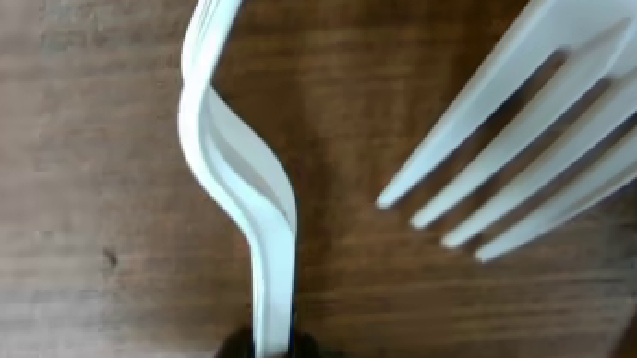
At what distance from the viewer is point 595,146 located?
0.08 meters

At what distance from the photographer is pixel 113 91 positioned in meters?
0.08

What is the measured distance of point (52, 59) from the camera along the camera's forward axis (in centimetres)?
8.0

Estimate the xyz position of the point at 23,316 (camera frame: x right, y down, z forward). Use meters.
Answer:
(-0.047, 0.022, 0.093)

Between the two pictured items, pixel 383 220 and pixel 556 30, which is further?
pixel 383 220

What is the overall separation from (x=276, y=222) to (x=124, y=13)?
3.6cm

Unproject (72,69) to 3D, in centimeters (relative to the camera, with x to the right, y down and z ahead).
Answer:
(-3.4, -1.5, 8.1)

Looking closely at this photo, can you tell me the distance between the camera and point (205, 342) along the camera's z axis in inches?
3.81

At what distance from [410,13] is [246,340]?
0.05 m

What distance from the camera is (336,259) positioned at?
92 mm

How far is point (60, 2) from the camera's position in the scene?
0.08m

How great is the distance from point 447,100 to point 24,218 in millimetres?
65

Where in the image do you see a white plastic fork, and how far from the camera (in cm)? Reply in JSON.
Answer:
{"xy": [240, 150], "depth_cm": 8.5}

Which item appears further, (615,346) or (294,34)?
(615,346)

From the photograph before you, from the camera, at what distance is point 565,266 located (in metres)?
0.10

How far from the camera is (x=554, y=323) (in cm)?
9.9

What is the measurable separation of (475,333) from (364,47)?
0.162 ft
